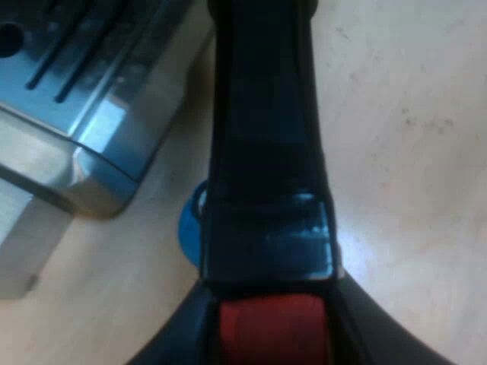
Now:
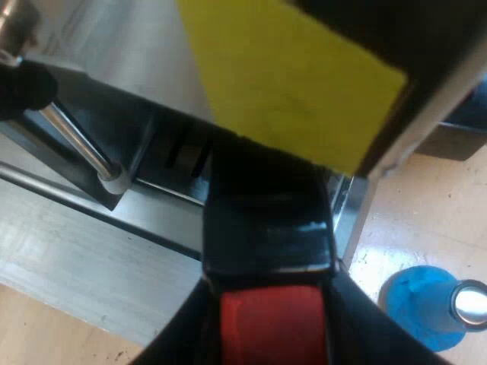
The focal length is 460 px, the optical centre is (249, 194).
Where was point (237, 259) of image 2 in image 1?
moved
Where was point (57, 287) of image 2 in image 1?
out of view
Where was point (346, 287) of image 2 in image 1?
on the gripper
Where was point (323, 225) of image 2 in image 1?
moved
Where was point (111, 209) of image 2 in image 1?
out of view
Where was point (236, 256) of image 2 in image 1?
moved
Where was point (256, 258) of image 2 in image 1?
moved
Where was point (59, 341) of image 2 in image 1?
out of view
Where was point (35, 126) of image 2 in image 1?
out of view
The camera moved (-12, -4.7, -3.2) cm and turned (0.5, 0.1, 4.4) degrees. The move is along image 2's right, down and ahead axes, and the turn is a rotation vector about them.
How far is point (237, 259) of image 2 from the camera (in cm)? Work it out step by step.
In image 1: it moved, so can't triangulate
Estimated depth ≈ 8.8 cm
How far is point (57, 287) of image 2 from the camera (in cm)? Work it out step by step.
In image 1: out of view, so can't triangulate
Estimated depth ≈ 24.1 cm
